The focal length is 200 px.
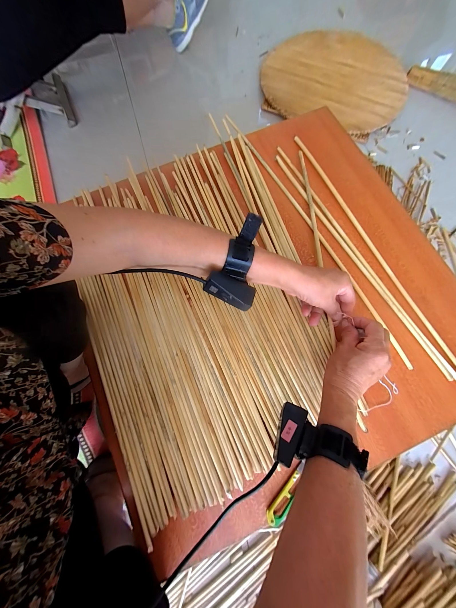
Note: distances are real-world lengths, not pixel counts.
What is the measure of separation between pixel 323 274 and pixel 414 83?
1166 mm

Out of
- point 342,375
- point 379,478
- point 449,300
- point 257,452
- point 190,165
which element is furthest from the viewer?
point 379,478

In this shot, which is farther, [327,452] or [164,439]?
[164,439]

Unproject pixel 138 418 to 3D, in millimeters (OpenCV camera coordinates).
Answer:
(-149, 192, 337)

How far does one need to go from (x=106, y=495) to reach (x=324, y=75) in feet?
5.011

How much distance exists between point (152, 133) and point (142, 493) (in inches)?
64.13

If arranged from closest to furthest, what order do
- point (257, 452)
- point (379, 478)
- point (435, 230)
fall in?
1. point (257, 452)
2. point (379, 478)
3. point (435, 230)

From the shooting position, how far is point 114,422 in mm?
335

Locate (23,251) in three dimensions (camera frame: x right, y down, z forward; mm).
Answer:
(-177, -45, 173)

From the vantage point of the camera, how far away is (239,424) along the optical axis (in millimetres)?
334

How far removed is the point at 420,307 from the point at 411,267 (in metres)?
0.079

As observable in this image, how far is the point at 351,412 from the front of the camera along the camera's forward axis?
255 millimetres

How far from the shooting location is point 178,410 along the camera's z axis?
1.107 feet

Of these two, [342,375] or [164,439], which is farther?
[164,439]

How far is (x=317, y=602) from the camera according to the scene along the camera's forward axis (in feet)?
0.480

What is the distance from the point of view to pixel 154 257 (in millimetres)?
267

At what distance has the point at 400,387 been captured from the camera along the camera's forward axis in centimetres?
34.7

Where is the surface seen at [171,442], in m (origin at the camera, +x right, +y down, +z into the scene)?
(-0.092, 0.225, 0.327)

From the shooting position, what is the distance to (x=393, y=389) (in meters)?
0.345

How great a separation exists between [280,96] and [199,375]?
1072mm

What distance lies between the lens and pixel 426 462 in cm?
51.9

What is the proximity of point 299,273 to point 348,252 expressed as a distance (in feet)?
0.622

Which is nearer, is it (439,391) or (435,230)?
(439,391)
